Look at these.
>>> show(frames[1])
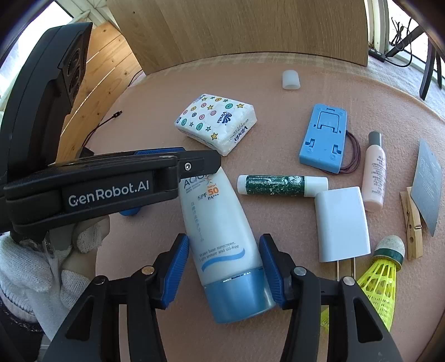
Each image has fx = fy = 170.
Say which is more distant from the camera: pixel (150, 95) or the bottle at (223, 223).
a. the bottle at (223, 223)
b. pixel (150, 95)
b. pixel (150, 95)

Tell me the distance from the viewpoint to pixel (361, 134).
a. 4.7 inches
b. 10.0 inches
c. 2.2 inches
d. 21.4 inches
a. 4.7 inches

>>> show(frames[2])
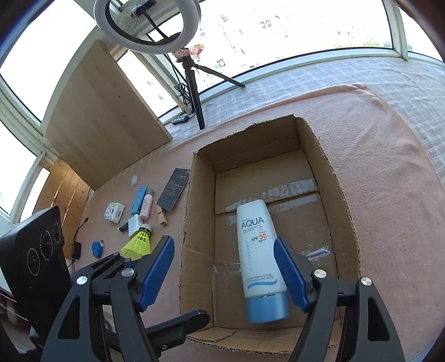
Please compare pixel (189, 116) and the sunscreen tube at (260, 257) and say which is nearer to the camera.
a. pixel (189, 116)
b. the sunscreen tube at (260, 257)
b. the sunscreen tube at (260, 257)

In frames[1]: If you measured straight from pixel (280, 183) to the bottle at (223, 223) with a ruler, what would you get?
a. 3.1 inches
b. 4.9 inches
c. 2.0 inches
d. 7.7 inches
c. 2.0 inches

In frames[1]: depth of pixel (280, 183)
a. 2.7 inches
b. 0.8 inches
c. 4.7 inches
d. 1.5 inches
c. 4.7 inches

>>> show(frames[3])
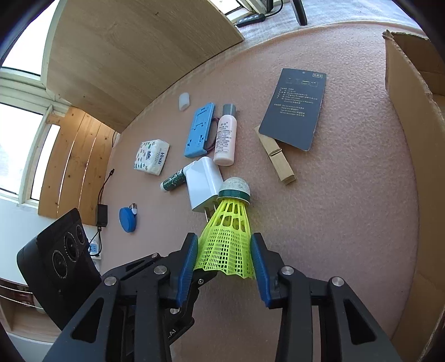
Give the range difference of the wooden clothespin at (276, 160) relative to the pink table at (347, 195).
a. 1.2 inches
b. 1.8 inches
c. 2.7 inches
a. 1.2 inches

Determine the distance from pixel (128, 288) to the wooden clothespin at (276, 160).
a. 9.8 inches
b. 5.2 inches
b. 5.2 inches

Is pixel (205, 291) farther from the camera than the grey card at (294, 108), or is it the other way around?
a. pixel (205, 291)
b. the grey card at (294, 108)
a. pixel (205, 291)

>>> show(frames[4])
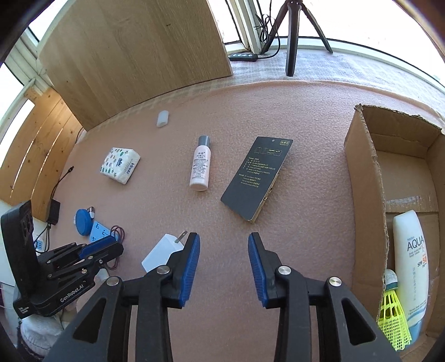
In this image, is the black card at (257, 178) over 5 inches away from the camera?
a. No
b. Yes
b. Yes

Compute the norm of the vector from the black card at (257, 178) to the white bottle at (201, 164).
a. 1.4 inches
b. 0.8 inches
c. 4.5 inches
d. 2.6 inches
d. 2.6 inches

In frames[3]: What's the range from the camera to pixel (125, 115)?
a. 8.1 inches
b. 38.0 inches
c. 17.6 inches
c. 17.6 inches

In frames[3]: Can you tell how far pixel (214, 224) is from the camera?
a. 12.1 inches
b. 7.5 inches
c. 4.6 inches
c. 4.6 inches

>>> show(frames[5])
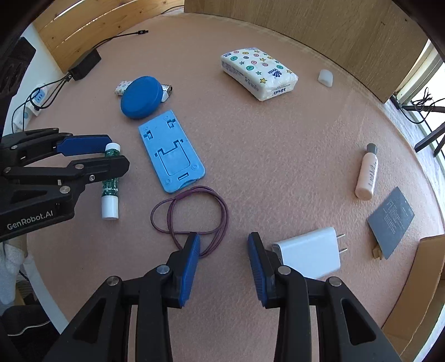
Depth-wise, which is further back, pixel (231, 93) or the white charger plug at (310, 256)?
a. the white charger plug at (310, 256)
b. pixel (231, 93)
b. pixel (231, 93)

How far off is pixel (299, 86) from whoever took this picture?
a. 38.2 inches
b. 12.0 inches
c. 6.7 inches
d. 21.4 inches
c. 6.7 inches

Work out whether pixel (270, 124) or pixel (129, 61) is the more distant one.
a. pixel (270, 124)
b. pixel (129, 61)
b. pixel (129, 61)

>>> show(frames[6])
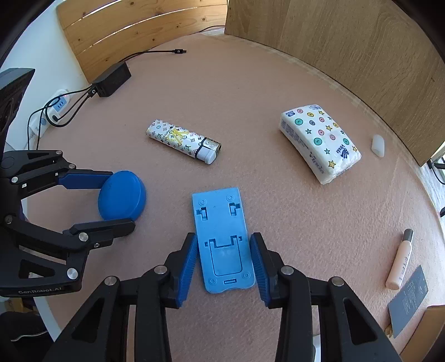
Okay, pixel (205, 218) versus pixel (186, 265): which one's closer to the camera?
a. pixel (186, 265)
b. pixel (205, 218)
a. pixel (186, 265)

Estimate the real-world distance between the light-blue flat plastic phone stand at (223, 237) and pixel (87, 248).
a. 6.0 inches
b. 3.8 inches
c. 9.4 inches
b. 3.8 inches

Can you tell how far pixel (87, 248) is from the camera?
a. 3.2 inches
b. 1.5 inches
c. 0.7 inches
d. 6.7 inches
a. 3.2 inches

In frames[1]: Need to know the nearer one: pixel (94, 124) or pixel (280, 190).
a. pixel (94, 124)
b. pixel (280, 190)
b. pixel (280, 190)

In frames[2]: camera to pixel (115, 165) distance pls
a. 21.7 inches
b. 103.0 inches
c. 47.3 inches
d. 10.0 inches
a. 21.7 inches

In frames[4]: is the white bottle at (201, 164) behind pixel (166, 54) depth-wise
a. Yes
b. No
b. No

